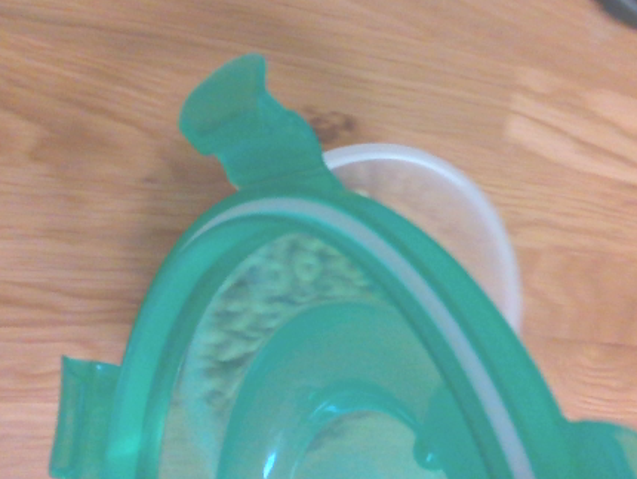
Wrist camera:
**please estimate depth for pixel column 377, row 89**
449 millimeters

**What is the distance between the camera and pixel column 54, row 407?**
386 millimeters

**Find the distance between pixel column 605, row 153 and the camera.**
527 millimeters

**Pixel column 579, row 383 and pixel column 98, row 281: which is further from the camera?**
Pixel column 579, row 383

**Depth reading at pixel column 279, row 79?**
423 millimeters

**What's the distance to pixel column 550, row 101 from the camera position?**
503 millimeters

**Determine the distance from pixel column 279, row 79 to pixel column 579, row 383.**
264 millimeters

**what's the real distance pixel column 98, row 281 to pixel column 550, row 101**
269 millimeters

